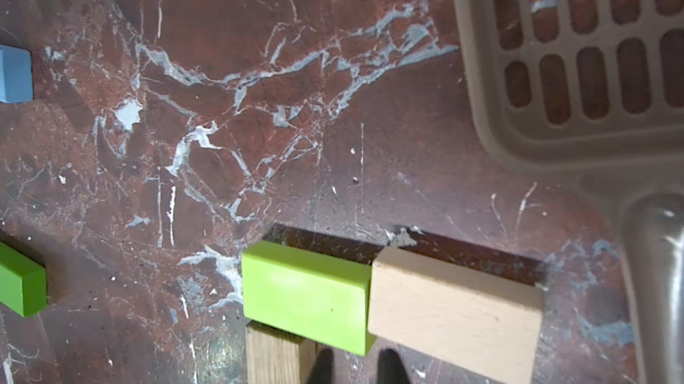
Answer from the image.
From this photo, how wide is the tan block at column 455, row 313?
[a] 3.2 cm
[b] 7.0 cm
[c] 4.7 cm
[a]
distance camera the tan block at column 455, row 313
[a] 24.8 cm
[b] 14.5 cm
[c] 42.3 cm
[b]
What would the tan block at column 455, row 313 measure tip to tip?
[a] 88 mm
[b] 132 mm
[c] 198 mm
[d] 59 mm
[d]
